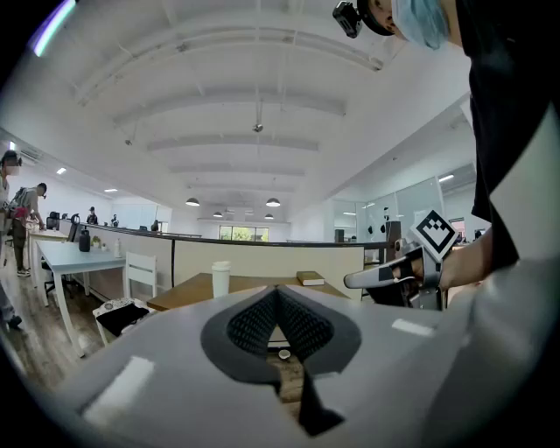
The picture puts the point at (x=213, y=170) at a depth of 4.30m.
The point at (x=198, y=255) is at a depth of 1.01m.
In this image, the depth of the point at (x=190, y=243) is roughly 1.01m.
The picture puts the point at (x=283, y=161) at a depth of 4.16m.
